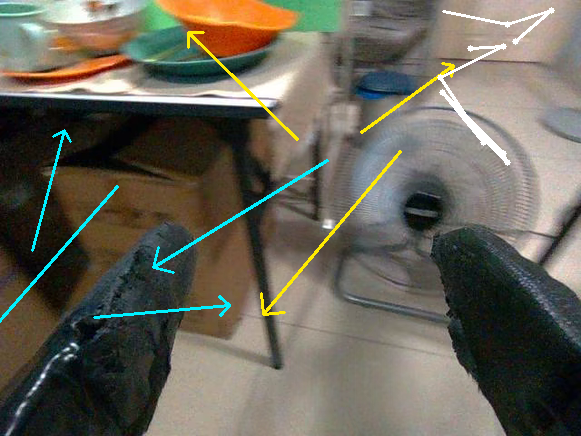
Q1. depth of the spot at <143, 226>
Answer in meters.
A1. 0.75 meters

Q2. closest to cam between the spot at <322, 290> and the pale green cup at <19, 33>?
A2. the pale green cup at <19, 33>

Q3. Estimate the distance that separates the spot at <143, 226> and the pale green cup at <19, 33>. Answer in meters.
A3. 0.37 meters

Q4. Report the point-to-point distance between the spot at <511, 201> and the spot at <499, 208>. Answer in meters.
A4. 0.03 meters

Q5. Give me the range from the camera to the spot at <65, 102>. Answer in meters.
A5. 0.48 meters

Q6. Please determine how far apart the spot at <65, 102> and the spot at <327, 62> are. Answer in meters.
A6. 0.43 meters

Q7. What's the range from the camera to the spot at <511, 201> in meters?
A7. 0.80 meters

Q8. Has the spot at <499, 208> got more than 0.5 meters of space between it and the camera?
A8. yes

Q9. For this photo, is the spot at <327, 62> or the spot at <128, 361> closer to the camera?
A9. the spot at <128, 361>

